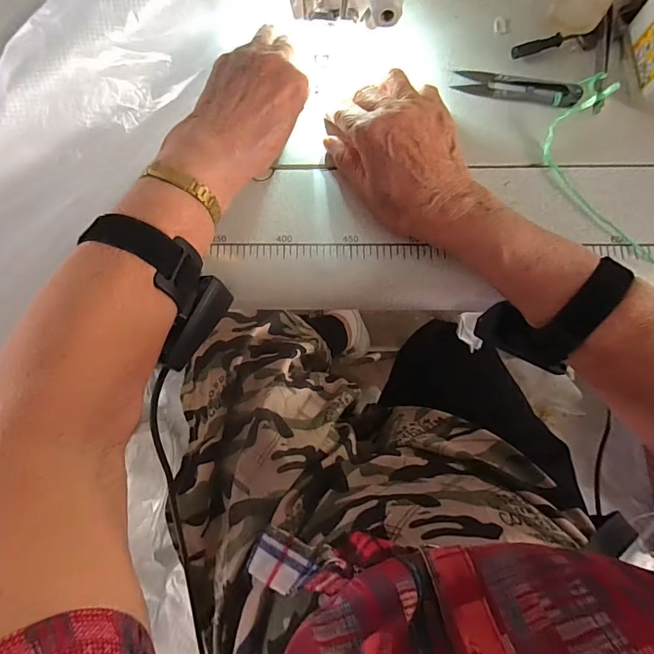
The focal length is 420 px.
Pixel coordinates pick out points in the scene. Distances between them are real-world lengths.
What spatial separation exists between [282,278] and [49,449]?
186 mm

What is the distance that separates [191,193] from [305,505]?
0.993ft

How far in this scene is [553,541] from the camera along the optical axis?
1.200ft

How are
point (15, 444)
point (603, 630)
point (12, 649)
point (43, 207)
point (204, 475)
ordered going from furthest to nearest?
1. point (204, 475)
2. point (43, 207)
3. point (603, 630)
4. point (15, 444)
5. point (12, 649)

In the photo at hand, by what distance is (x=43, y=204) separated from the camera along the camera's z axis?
259 millimetres

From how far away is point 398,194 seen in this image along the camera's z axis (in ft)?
0.938

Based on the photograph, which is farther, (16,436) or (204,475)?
(204,475)

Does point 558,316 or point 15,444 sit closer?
point 15,444

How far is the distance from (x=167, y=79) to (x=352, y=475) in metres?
0.376

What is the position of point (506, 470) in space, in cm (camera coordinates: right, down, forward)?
(17.7, 14.1, 43.4)

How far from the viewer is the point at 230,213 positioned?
323 millimetres

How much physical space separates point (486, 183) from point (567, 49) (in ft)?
0.474

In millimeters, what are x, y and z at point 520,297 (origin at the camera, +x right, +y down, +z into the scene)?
(126, -20, 282)

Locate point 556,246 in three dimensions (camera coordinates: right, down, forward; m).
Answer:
(0.145, -0.051, 0.272)

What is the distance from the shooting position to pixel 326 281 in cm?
31.8

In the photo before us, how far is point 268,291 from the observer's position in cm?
31.9

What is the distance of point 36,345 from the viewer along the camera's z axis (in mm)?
187

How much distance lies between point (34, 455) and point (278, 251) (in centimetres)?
20.1

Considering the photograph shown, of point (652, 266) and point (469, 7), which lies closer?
point (652, 266)

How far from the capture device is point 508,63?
34.8cm

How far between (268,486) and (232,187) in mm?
288

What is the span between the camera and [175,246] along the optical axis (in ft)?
0.781

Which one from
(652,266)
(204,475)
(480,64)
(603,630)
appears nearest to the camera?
(603,630)
